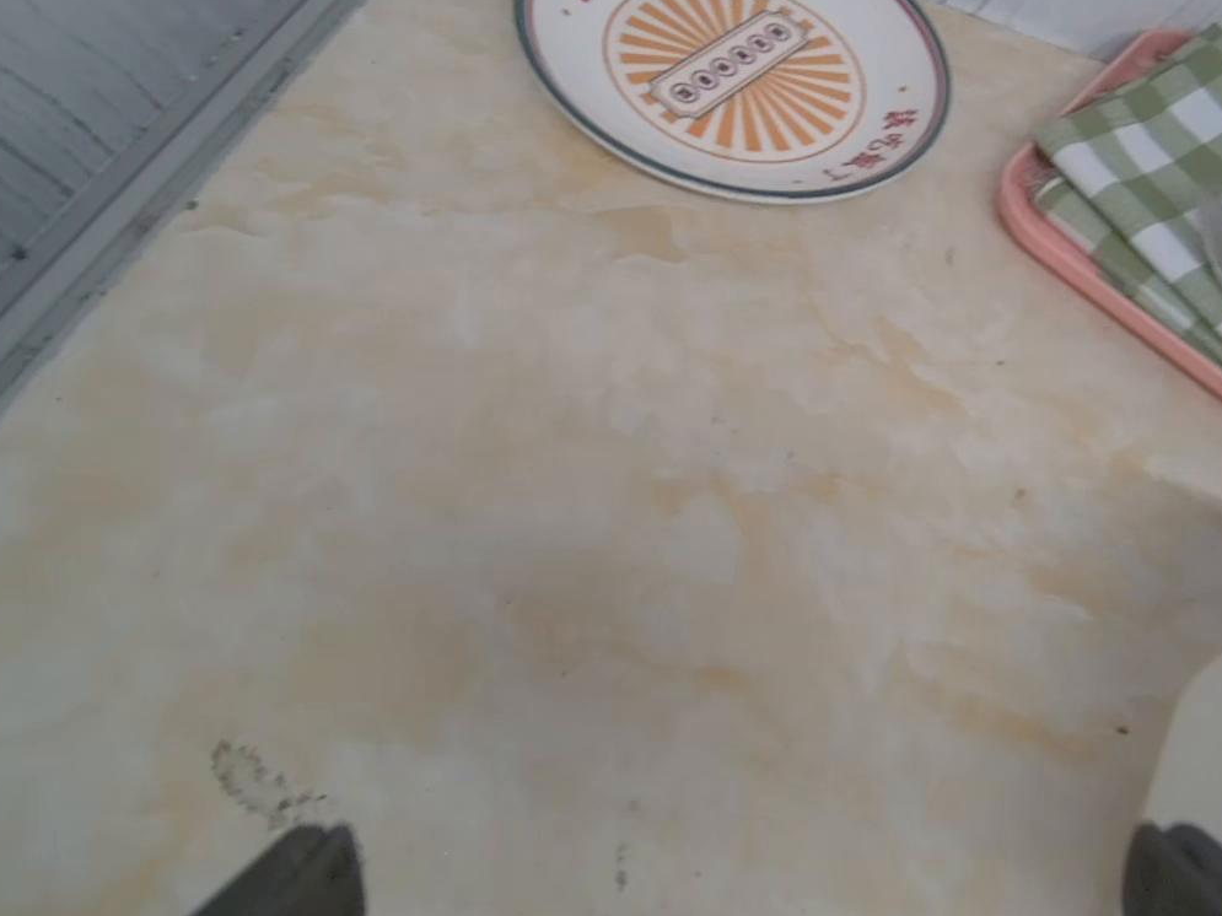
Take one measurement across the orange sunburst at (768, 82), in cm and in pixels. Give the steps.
Actual size ~ 12.3 cm
Edges: (608, 26), (860, 114)
Size in pixels = sqrt((860 - 608)**2 + (114 - 26)**2) = 267 px
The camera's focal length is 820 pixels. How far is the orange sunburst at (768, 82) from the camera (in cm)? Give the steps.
Depth = focal length * actual size / size in pixels = 820 * 12.3 / 267 = 37.8 cm
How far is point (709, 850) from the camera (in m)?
0.222
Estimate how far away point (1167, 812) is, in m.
0.218
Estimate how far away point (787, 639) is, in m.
0.256
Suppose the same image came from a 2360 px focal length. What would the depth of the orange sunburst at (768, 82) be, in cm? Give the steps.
Depth = focal length * actual size / size in pixels = 2360 * 12.3 / 267 = 108.7 cm
